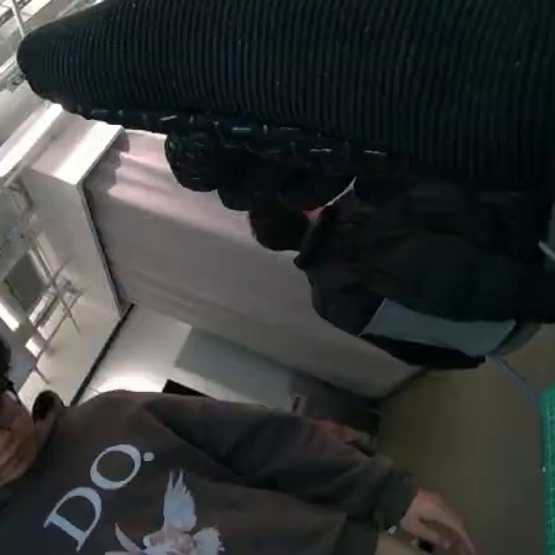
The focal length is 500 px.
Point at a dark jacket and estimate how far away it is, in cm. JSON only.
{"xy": [448, 251], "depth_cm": 108.8}
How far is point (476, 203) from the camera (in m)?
1.10
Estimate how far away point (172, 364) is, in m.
4.52
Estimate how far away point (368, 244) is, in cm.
122.5
